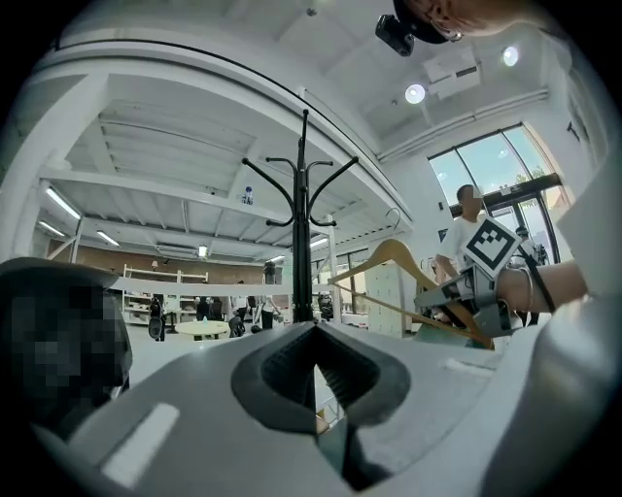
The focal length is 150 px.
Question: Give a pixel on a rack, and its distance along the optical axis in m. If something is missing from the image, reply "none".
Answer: (303, 233), 0.41 meters

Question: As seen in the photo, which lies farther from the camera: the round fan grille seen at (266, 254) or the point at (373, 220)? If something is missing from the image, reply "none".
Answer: none

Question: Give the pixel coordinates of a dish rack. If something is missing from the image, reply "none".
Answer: none

